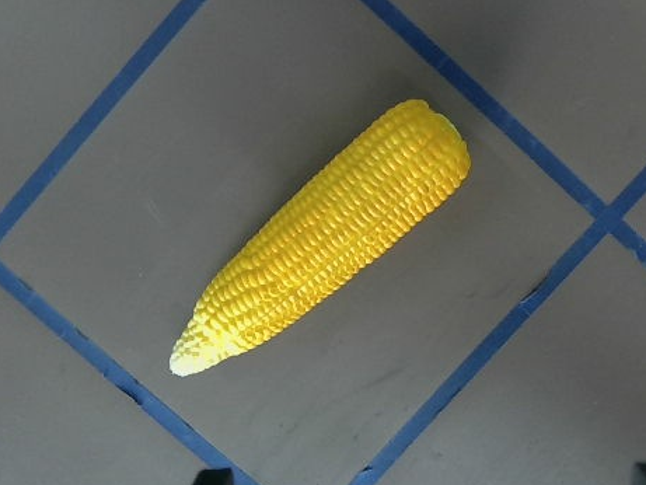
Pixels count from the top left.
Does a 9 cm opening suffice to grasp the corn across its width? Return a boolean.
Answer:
True
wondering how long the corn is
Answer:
18.3 cm.
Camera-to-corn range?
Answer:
29.9 cm.
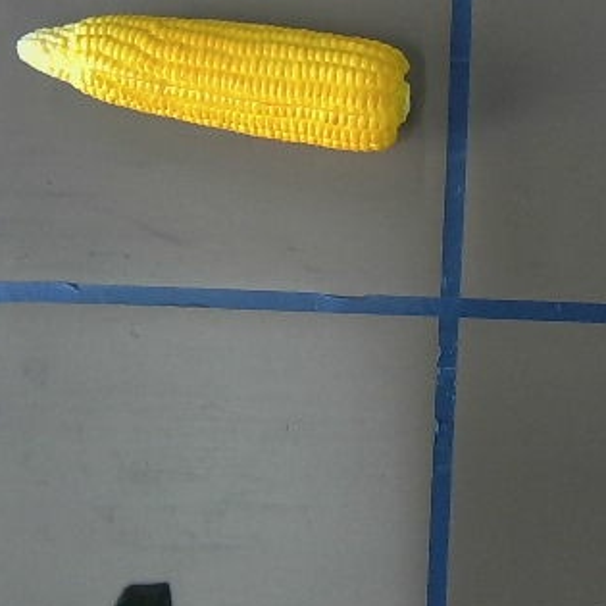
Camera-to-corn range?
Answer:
39.4 cm.
